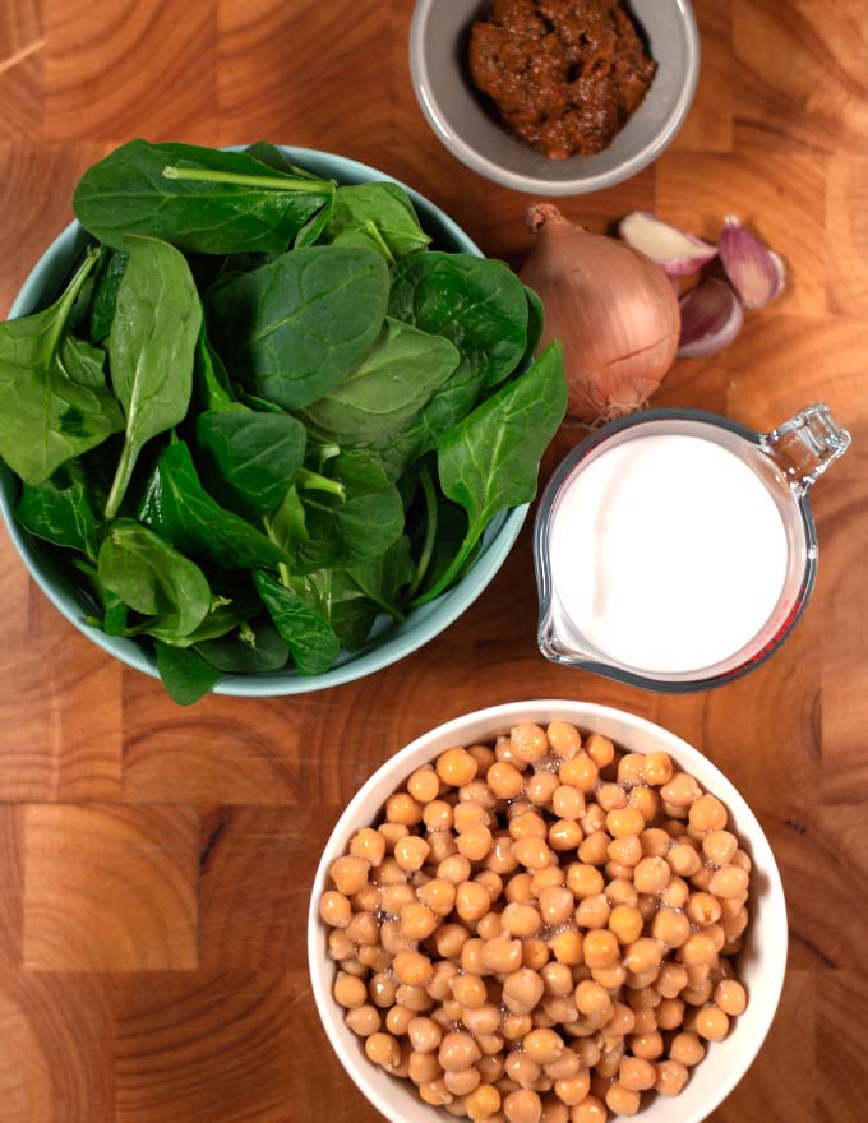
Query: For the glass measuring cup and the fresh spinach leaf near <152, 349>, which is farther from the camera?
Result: the glass measuring cup
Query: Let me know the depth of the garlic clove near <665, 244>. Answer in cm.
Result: approximately 63.3 cm
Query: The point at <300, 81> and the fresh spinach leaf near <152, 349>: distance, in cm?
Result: approximately 15.7 cm
